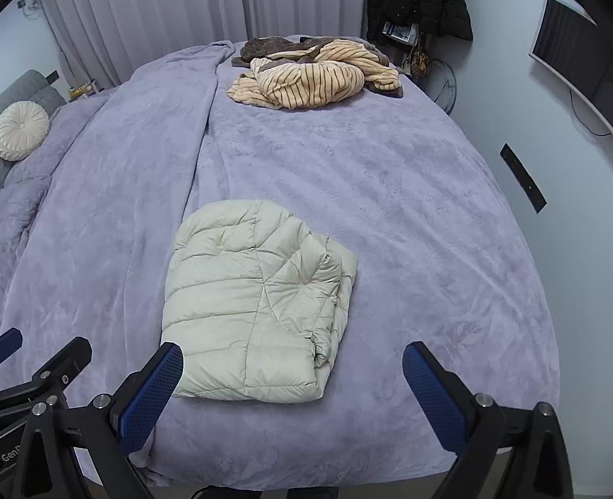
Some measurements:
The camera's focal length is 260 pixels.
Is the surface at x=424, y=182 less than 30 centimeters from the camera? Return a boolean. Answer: False
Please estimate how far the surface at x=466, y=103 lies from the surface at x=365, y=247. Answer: 165.9 centimeters
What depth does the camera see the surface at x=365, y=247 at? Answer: 45.4 centimeters
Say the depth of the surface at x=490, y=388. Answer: 29.2 centimeters
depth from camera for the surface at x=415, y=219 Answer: 47.7 centimeters
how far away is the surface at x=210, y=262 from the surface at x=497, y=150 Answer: 164.7 centimeters
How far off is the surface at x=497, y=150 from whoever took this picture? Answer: 116.6 centimeters
